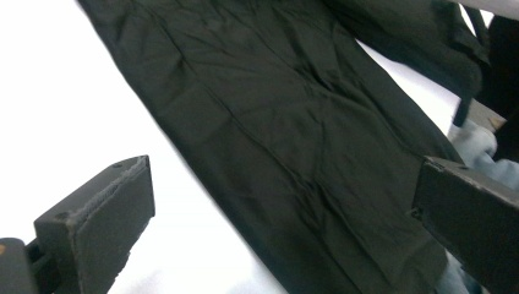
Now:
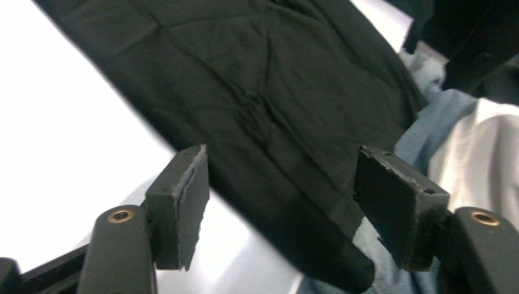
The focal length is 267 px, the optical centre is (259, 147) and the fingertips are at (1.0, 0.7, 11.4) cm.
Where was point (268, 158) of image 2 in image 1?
[322, 247]
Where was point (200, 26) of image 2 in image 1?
[264, 114]
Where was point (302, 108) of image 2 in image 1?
[354, 194]
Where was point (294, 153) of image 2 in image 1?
[346, 242]
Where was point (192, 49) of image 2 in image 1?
[258, 137]
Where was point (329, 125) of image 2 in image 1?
[379, 212]
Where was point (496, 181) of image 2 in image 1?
out of view
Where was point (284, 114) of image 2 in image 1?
[337, 200]
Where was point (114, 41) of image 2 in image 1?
[197, 132]
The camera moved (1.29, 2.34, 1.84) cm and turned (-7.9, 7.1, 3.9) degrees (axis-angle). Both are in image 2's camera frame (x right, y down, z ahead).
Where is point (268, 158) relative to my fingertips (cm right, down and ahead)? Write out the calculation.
Match in image 1: (322, 247)
Lens distortion: small
Without the rotation = (322, 247) rotated by (7.9, -7.1, -3.9) degrees = (291, 202)
Shift in y = 202 - 158 = 44 px
Pixels from centre = 202 - 147 = 55 px
Depth = (focal length * move down - pixels from centre * move ahead) / shift = (267 * 2.34 - 55 * 1.84) / 44 = (624.78 - 101.2) / 44 = 523.58 / 44 = 11.9 cm
Right of the camera = (x - centre x) * depth / focal length = (268 - 259) * 11.9 / 267 = 0.4 cm
Down from the camera = (y - centre y) * depth / focal length = (158 - 147) * 11.9 / 267 = 0.5 cm
From the fingertips = (right, down, depth) - fingertips = (0.4, 0.5, 11.9) - (1.0, 0.7, 11.4) = (-0.6, -0.2, 0.5) cm
Between the fingers? maybe
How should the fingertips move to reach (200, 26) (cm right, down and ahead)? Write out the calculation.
Match in image 1: (264, 114)
Lens distortion: small
Without the rotation = (264, 114) rotated by (7.9, -7.1, -3.9) degrees = (227, 76)
Shift in y = 76 - 26 = 50 px
Pixels from centre = 76 - 147 = -71 px
Depth = (focal length * move down - pixels from centre * move ahead) / shift = (267 * 2.34 - (-71) * 1.84) / 50 = (624.78 - (-130.64)) / 50 = 755.42 / 50 = 15.1 cm
Right of the camera = (x - centre x) * depth / focal length = (200 - 259) * 15.1 / 267 = -3.3 cm
Down from the camera = (y - centre y) * depth / focal length = (26 - 147) * 15.1 / 267 = -6.8 cm
From the fingertips = (right, down, depth) - fingertips = (-3.3, -6.8, 15.1) - (1.0, 0.7, 11.4) = (-4.3, -7.5, 3.7) cm
Between the fingers? no
